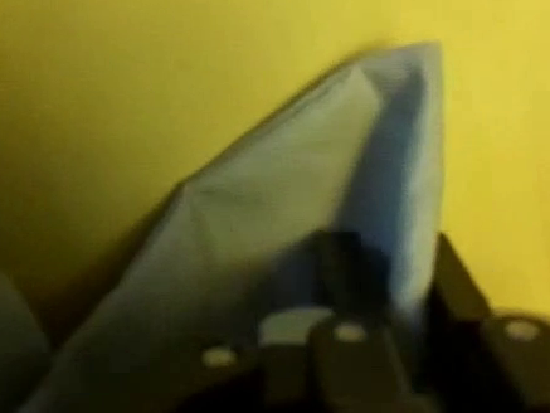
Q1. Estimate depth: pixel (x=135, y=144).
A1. 14.9 centimetres.

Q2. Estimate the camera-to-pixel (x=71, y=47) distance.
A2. 14.1 centimetres.

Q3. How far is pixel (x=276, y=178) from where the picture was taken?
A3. 15.7 centimetres.

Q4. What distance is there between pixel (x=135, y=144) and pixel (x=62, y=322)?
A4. 3.2 centimetres.

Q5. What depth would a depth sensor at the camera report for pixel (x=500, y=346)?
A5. 12.8 centimetres.

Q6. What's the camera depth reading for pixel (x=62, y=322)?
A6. 15.2 centimetres.

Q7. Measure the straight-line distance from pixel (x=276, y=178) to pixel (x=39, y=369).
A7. 5.0 centimetres.

